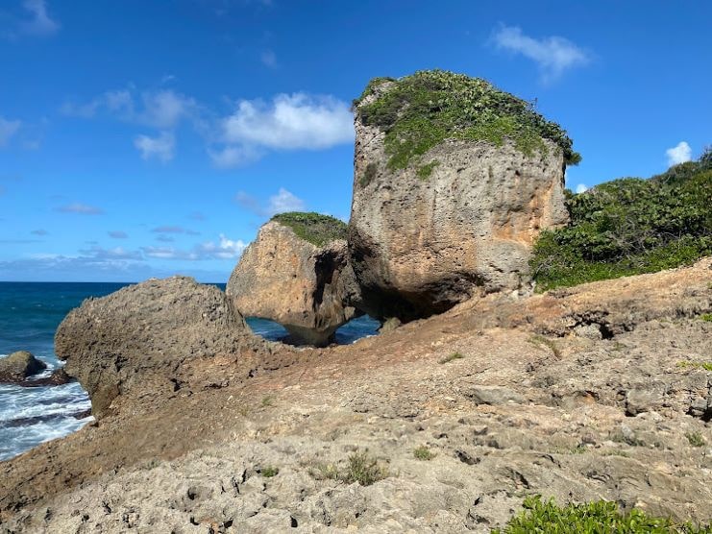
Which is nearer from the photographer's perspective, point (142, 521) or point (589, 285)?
point (142, 521)

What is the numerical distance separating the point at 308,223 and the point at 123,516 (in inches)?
980

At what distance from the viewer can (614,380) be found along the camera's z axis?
25.9ft

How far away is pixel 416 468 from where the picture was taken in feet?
21.0

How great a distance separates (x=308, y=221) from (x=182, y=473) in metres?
24.0

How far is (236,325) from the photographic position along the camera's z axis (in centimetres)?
1398

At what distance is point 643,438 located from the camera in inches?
245

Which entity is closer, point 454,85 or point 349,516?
point 349,516

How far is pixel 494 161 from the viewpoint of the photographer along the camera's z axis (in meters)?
14.9

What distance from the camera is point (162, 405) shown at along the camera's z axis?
35.9ft

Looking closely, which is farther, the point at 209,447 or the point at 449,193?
the point at 449,193

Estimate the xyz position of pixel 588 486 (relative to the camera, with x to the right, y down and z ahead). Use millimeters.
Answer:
(2735, 2582, 5539)

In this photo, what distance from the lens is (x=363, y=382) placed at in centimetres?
1036

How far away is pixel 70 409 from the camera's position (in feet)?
67.6

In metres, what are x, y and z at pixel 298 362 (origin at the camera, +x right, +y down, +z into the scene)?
(-1.64, 2.72, 13.41)

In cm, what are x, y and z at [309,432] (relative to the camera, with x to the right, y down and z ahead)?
(-80, 289, 822)

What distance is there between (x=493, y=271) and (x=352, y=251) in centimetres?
556

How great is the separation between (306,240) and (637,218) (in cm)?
1798

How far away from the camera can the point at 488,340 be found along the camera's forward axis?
37.4 feet

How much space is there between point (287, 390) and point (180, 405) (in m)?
2.48

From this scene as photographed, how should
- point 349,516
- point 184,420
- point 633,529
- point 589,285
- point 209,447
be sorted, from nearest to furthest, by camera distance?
point 633,529
point 349,516
point 209,447
point 184,420
point 589,285

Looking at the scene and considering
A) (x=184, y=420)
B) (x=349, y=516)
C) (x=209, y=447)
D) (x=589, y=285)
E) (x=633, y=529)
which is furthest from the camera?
(x=589, y=285)

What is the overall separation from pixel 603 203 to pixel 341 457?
43.9 feet
